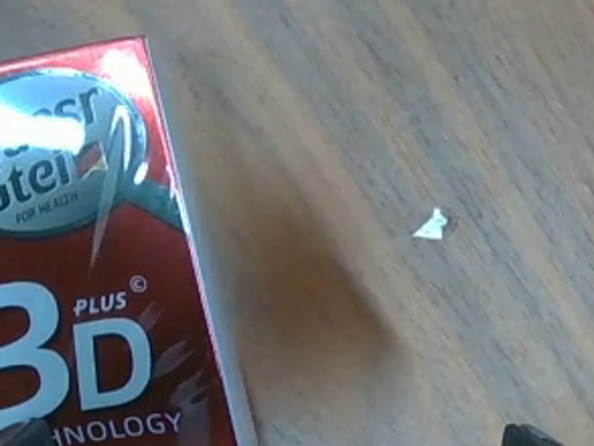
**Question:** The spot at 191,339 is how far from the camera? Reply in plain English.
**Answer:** I'd estimate 0.136 m.

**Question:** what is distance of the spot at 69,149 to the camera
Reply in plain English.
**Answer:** Maybe 0.129 m.

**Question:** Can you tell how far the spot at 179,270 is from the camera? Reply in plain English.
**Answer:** Maybe 0.135 m.

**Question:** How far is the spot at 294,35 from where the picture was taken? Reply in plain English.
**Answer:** 0.173 m or so.

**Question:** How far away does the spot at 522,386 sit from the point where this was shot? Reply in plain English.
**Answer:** Somewhere near 0.187 m.

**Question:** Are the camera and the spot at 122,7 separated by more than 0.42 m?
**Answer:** no

